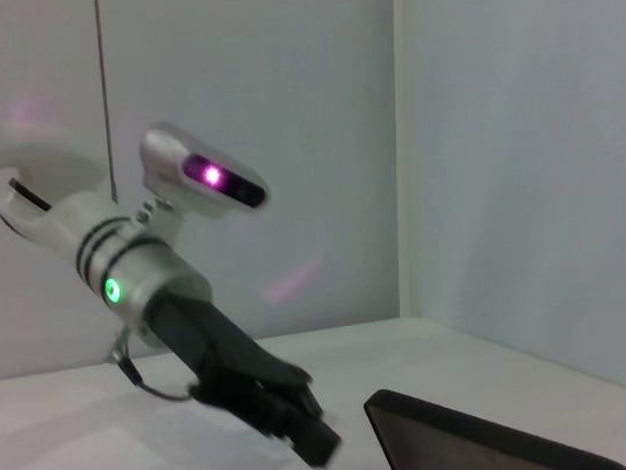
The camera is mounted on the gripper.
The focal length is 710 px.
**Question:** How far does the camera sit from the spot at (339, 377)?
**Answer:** It's about 75.5 centimetres away.

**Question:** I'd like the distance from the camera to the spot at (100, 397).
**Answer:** 71.0 centimetres from the camera.

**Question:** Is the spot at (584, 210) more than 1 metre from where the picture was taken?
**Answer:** No.

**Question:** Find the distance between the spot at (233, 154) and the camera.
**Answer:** Roughly 86.9 centimetres.

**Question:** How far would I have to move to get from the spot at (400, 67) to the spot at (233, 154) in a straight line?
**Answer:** Roughly 26.7 centimetres in a straight line.

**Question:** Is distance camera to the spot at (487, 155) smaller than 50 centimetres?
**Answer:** No.

